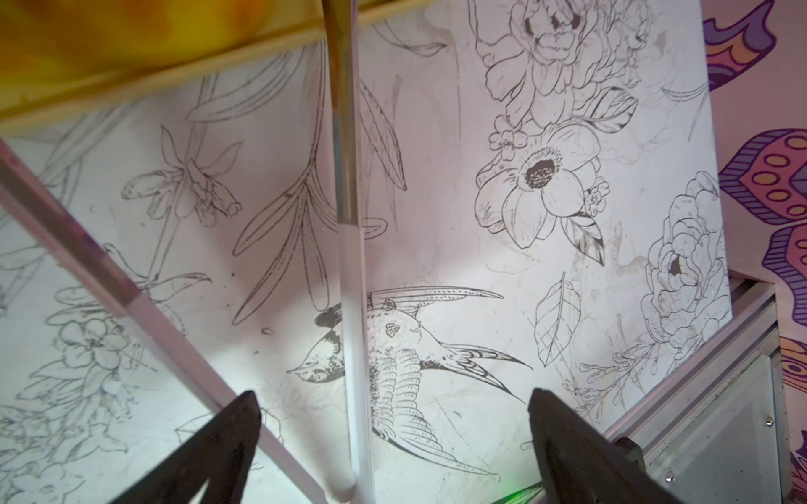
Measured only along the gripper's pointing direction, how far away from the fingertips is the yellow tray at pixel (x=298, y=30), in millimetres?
76 millimetres
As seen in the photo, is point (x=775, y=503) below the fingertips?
yes
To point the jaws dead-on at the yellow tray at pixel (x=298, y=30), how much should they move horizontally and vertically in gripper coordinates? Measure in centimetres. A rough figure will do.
left by 4 centimetres, up by 11 centimetres
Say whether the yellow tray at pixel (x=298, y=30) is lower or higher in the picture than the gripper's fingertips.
higher
